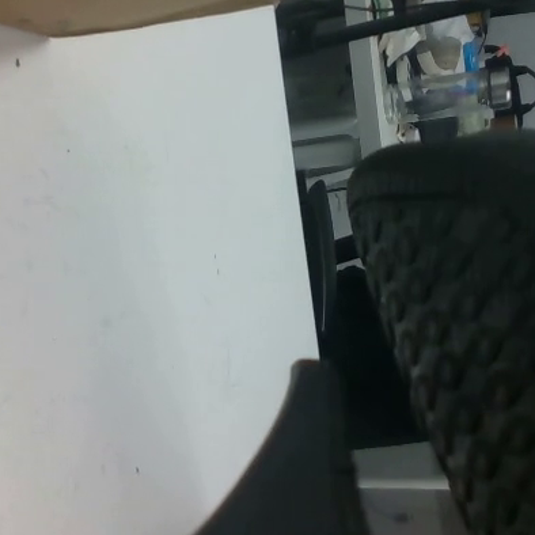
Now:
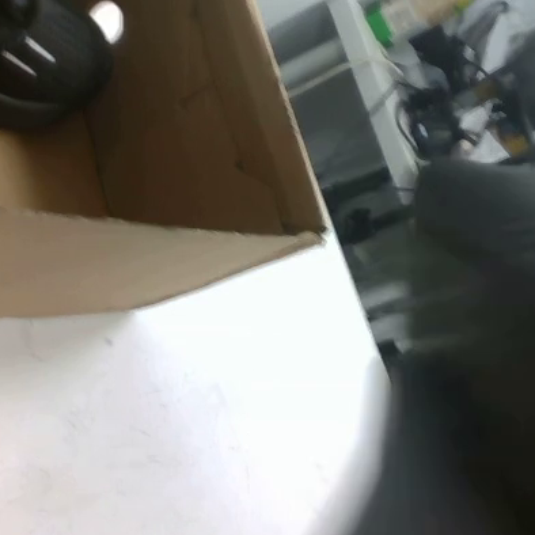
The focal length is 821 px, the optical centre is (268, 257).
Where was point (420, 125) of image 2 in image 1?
out of view
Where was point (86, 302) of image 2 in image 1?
[0, 2]
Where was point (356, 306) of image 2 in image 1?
[282, 113]
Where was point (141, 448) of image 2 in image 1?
[37, 186]
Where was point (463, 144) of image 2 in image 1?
out of view
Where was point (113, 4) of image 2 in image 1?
out of view
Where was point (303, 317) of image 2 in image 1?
[228, 107]
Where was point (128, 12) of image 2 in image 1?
out of view
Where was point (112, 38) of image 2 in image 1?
out of view
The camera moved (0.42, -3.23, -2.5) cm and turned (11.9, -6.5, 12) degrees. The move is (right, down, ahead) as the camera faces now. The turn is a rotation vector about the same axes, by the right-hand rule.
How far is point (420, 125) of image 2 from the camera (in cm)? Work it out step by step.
Match in image 1: out of view, so can't triangulate
Estimated depth ≈ 162.3 cm
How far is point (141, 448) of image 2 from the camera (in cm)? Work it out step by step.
Match in image 1: (37, 186)
Lens distortion: small
With the camera's turn undone = (37, 186) rotated by (-11.9, 6.5, -12) degrees = (141, 395)
Shift in y = 395 − 448 = -53 px
Pixels from centre = 395 − 257 = 138 px
Depth = (focal length × move down − pixels from centre × move ahead) / shift = (821 × (-3.23) − 138 × (-2.5)) / (-53) = (-2651.83 − (-345)) / (-53) = -2306.83 / (-53) = 43.5 cm
